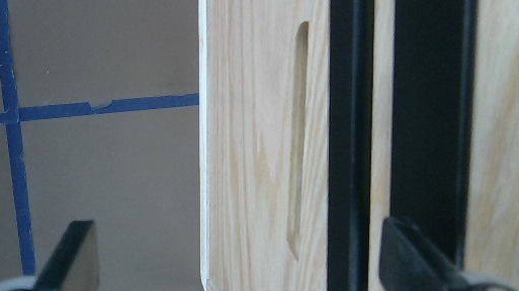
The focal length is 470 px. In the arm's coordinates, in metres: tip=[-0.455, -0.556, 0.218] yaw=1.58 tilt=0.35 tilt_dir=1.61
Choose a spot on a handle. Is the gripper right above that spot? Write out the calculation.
Handle: at (346, 130)
Where the gripper would land: (128, 120)
Gap right in the picture ≈ 0.020 m
Gap up in the picture ≈ 0.041 m, after correcting for the viewing angle (in raw pixels, the point is below the landing spot)
Picture right, in the arm's axes = (cos(yaw), sin(yaw)) = (cos(1.58), sin(1.58)) = (-0.009, 1.000)
Picture up, in the arm's axes = (-sin(yaw), cos(yaw)) = (-1.000, -0.009)
Move = gap right × picture right + gap up × picture up = 0.020 × (-0.009, 1.000) + 0.041 × (-1.000, -0.009) = (-0.041, 0.020) m
Target = tip + move = (-0.455, -0.556) + (-0.041, 0.020) = (-0.496, -0.536) m
Length of the move = √((-0.041)² + 0.020²) = 0.046 m
Lined up (within 0.02 m)? 0.046 ≥ 0.02, so no
